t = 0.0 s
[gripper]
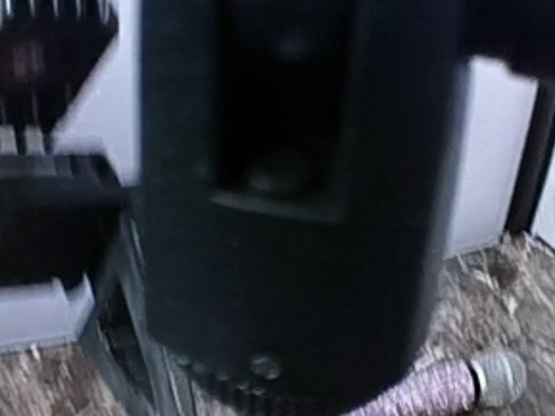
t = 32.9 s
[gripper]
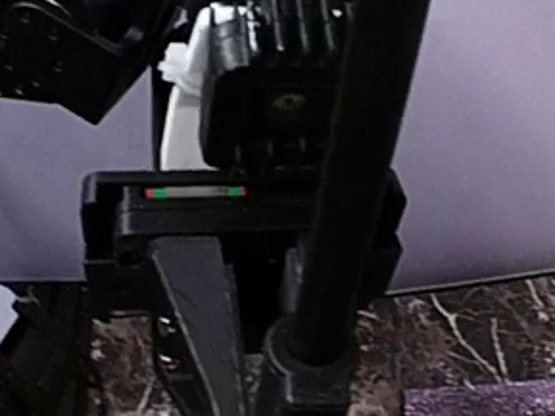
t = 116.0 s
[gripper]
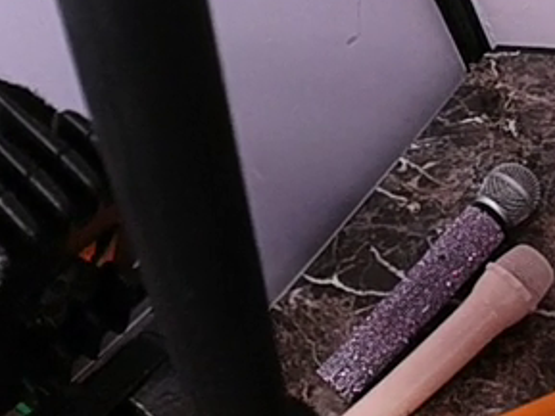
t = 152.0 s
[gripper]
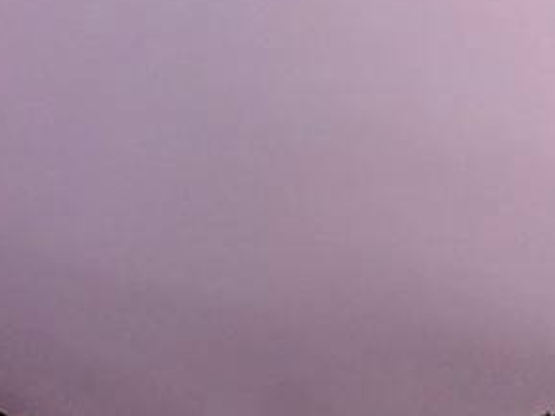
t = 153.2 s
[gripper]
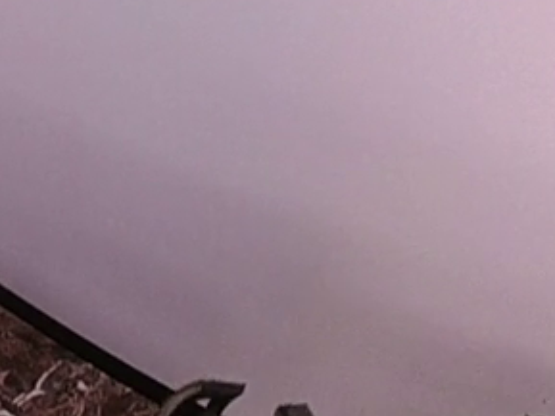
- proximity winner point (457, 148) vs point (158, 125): point (457, 148)
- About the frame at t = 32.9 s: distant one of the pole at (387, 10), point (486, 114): point (486, 114)
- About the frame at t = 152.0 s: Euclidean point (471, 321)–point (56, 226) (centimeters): 31
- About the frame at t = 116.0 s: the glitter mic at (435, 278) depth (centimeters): 49
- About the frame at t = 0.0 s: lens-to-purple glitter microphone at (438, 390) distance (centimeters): 53
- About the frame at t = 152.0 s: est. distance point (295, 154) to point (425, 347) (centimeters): 14
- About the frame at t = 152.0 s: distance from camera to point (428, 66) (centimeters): 33
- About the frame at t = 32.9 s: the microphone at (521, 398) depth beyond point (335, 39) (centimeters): 41
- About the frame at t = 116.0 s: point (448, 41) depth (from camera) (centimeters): 77
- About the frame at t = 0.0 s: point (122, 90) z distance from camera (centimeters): 55
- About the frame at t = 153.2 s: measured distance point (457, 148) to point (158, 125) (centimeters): 23
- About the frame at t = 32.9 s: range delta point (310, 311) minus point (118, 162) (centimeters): -50
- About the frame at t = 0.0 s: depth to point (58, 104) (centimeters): 16
